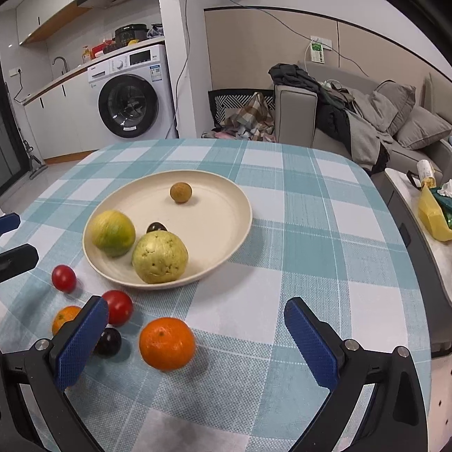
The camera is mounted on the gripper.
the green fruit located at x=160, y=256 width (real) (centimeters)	5
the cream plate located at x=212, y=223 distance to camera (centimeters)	25
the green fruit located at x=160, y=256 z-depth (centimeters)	16
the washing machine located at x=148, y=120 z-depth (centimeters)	121
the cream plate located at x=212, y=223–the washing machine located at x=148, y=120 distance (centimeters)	127
